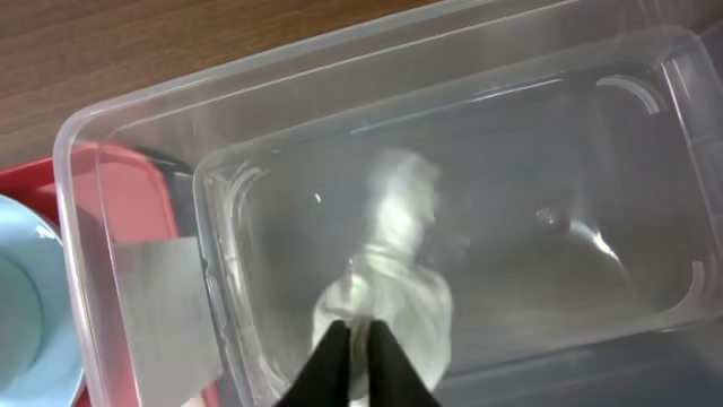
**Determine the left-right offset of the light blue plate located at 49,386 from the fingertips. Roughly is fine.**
Left 204 millimeters.

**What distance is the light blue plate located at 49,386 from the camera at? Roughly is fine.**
Roughly 240 millimeters.

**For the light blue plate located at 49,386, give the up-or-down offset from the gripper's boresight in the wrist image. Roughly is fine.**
Down 139 millimeters.

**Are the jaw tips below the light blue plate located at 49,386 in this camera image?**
No.

